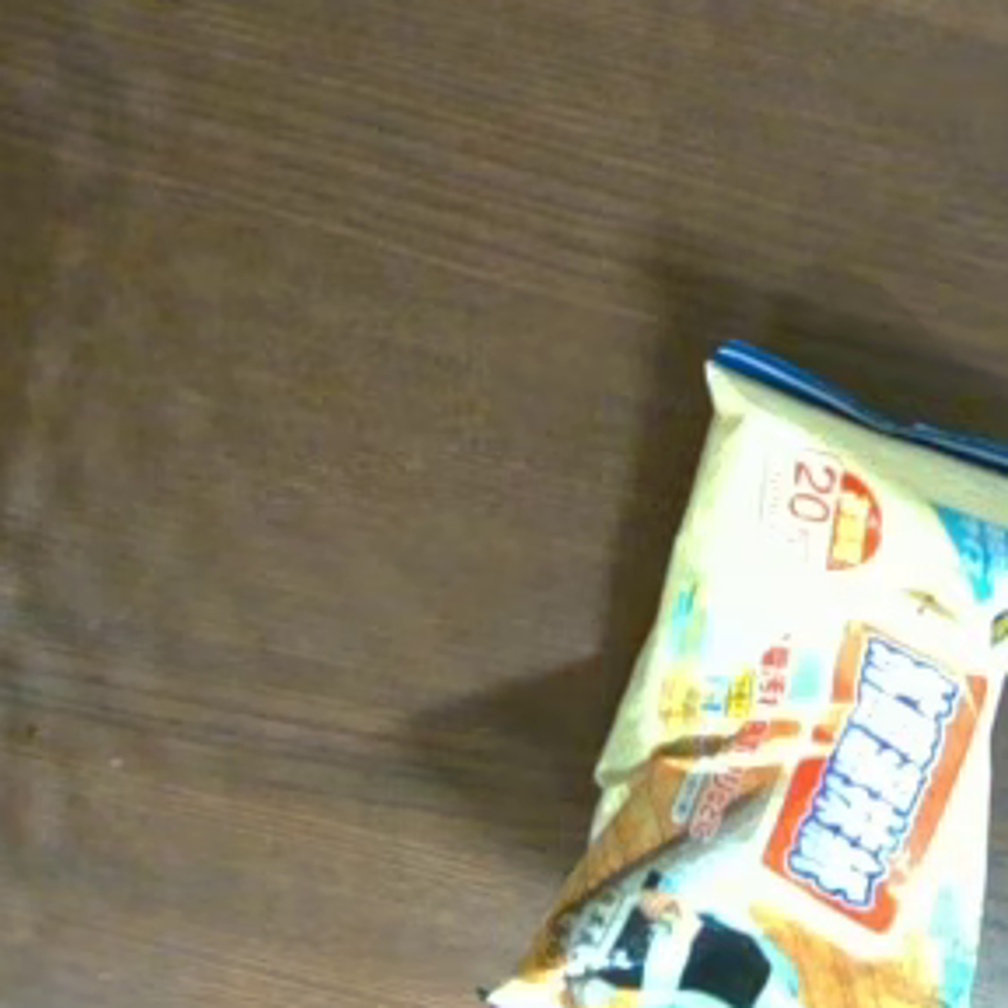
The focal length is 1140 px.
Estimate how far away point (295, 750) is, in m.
0.361
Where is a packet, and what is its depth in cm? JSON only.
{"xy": [750, 953], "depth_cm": 31.2}
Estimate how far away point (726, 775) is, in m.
0.330
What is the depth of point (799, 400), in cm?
32.4
